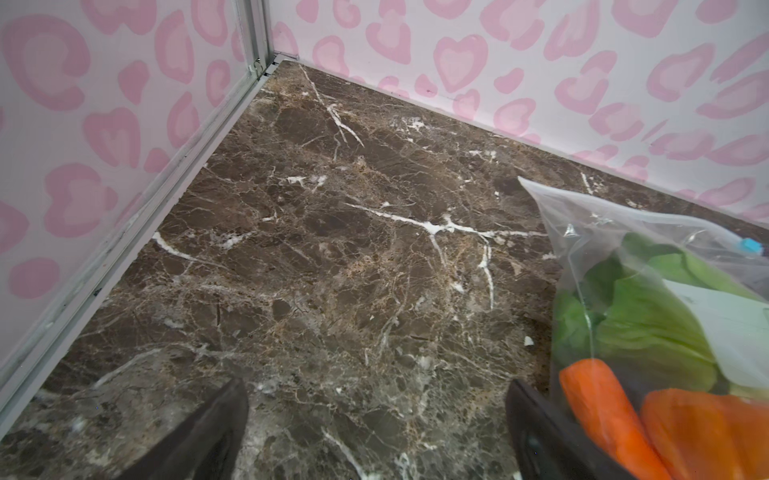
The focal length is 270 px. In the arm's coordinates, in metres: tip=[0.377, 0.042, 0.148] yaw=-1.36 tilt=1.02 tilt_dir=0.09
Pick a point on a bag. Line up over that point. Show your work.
Bag: pixel (661, 361)
Going straight down, the gripper lands at: (337, 405)
Gap right in the picture ≈ 0.225 m
Gap up in the picture ≈ 0.022 m
Picture right, in the arm's axes = (cos(yaw), sin(yaw)) = (cos(-1.36), sin(-1.36)) = (0.209, -0.978)
Picture up, in the arm's axes = (-sin(yaw), cos(yaw)) = (0.978, 0.209)
Move = gap right · picture right + gap up · picture up = 0.225 · (0.209, -0.978) + 0.022 · (0.978, 0.209) = (0.069, -0.215) m
Goal = tip + move = (0.377, 0.042) + (0.069, -0.215) = (0.446, -0.173) m
Length of the move = √(0.069² + (-0.215)²) = 0.226 m
Lined up to begin with (within 0.02 m)? 0.226 ≥ 0.02, so no
